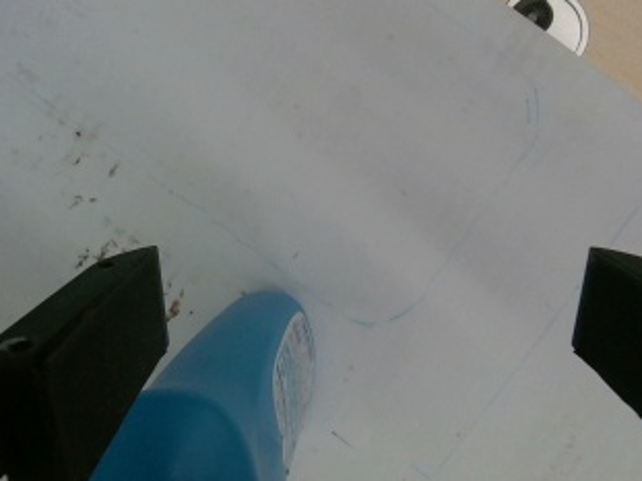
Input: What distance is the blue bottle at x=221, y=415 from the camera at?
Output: 4.8 in
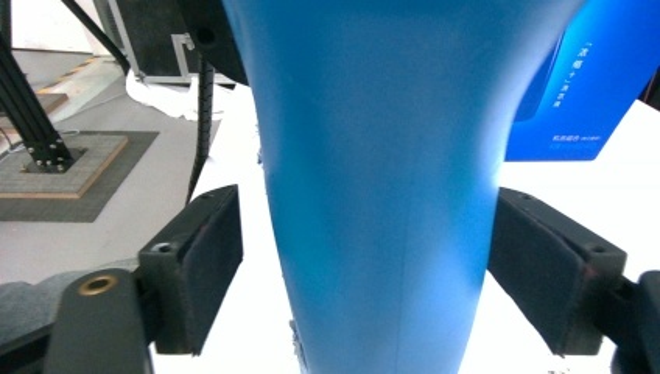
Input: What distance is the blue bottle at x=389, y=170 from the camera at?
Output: 2.5 in
